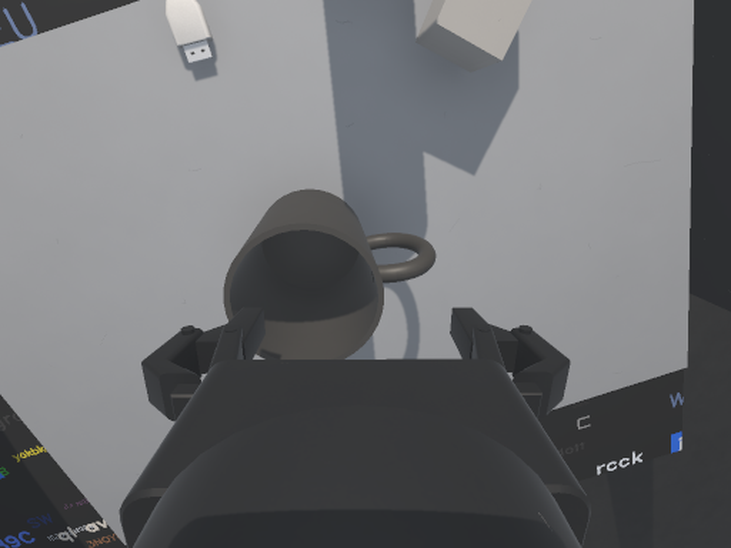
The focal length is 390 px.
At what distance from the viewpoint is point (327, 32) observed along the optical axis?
23.4 cm

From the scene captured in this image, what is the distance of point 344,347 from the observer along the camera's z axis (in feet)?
0.66

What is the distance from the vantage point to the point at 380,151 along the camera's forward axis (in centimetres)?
26.2

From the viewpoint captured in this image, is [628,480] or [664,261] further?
[628,480]

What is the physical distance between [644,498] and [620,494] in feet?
0.34

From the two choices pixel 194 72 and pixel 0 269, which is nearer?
pixel 194 72

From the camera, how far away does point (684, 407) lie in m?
1.22

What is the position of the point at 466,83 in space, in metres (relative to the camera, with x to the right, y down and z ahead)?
(0.066, -0.124, 0.252)

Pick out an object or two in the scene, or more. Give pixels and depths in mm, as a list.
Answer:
- plug (190, 29): 219 mm
- mug (317, 277): 285 mm

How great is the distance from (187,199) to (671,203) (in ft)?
1.17

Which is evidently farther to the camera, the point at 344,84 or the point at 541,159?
the point at 541,159

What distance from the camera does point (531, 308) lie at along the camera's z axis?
1.042 feet

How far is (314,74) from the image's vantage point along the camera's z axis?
0.24 meters

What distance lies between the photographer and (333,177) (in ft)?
0.87

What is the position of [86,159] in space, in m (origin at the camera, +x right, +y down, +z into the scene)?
(-0.177, -0.073, 0.245)

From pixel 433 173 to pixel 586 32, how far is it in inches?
5.08

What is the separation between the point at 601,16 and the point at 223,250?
0.961ft

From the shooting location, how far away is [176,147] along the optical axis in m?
0.25
